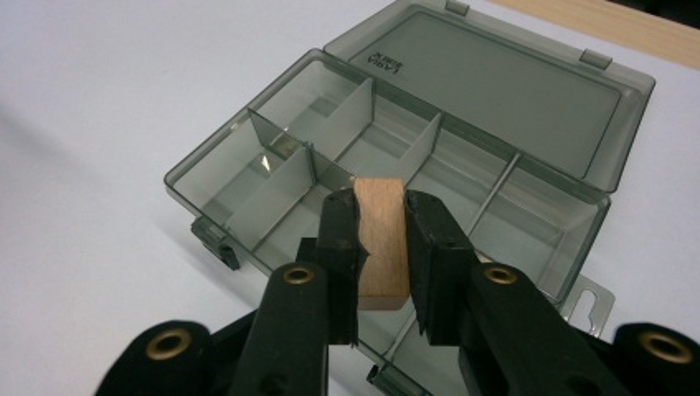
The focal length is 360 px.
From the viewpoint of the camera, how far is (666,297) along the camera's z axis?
0.633 feet

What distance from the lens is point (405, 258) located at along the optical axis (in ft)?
0.303

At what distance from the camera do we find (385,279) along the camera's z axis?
9.0cm

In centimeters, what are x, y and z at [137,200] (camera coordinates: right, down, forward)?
(-13.8, 0.2, 23.3)

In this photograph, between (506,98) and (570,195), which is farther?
(506,98)

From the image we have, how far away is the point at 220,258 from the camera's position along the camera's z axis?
0.191m

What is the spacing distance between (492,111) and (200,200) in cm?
20.8

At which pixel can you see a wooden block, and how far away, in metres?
[382,240], 0.094 metres

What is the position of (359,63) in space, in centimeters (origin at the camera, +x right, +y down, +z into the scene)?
(0.7, -10.0, 26.7)

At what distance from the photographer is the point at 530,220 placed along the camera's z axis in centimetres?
21.5

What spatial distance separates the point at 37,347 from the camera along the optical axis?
0.625 ft

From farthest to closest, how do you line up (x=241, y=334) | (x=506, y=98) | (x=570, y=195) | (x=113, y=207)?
1. (x=506, y=98)
2. (x=113, y=207)
3. (x=570, y=195)
4. (x=241, y=334)

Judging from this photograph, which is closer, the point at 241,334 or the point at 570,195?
the point at 241,334

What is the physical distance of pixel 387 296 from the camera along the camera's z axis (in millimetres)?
88

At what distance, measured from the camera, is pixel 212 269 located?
209 millimetres

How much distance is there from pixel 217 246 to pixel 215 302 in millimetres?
38

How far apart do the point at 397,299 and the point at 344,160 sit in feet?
0.521

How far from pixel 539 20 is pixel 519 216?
0.198m
